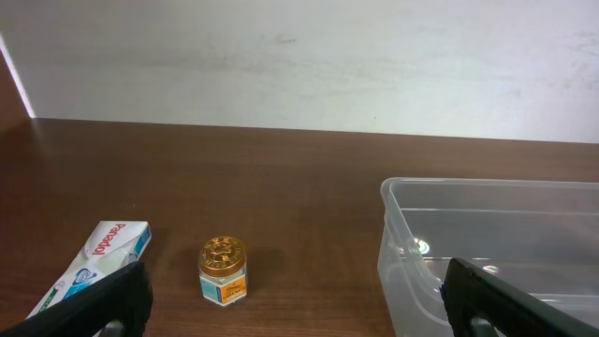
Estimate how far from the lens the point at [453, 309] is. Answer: About 9.0 cm.
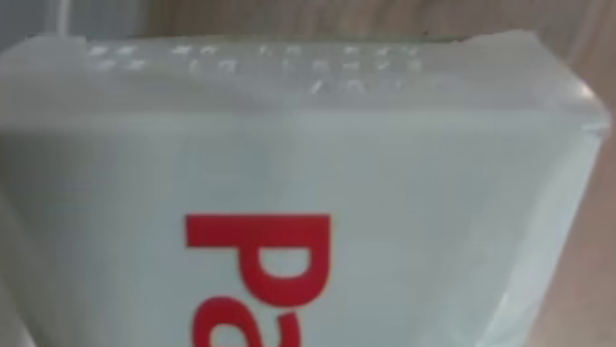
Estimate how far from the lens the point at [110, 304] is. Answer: About 4.9 cm.
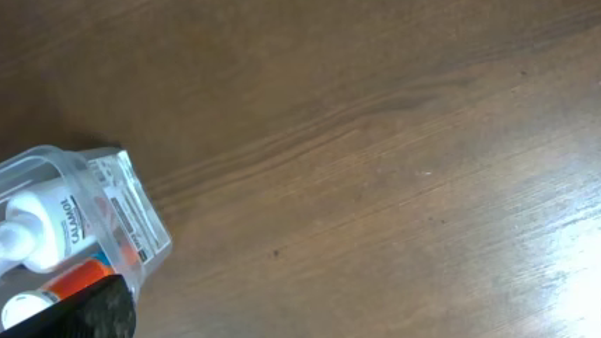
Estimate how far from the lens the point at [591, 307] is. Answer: About 39.7 cm.
